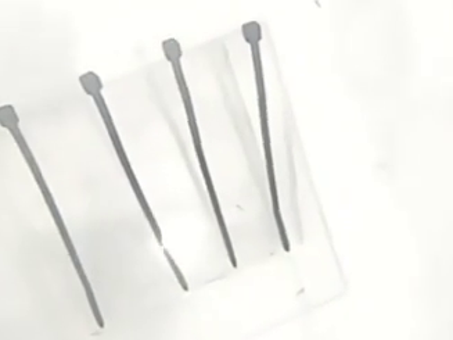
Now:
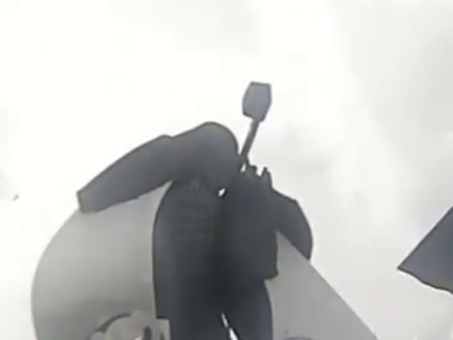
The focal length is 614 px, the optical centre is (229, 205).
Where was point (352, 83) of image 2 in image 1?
out of view
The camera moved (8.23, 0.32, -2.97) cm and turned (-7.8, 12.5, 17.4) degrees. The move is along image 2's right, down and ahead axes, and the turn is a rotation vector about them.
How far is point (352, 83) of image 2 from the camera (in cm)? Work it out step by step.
In image 1: out of view, so can't triangulate
Depth by eye ≈ 38.2 cm
